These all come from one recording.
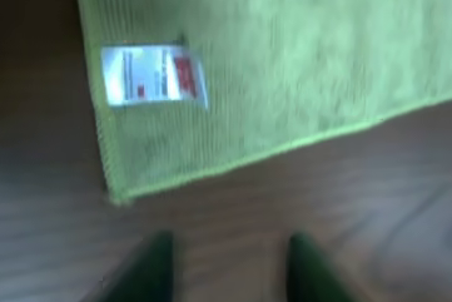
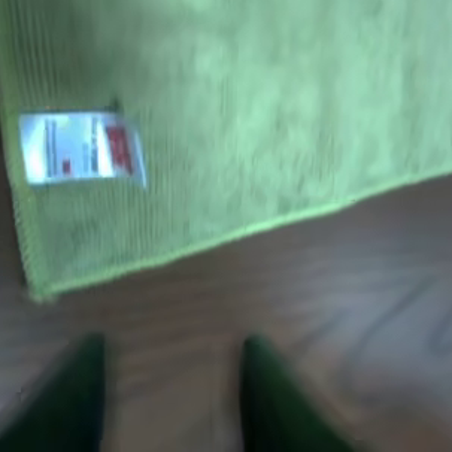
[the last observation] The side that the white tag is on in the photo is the left.
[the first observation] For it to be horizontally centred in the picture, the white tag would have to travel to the right.
